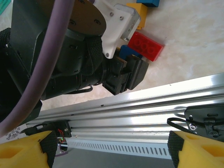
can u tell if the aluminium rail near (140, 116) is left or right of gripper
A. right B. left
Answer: A. right
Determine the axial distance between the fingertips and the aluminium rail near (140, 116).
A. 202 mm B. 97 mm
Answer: A. 202 mm
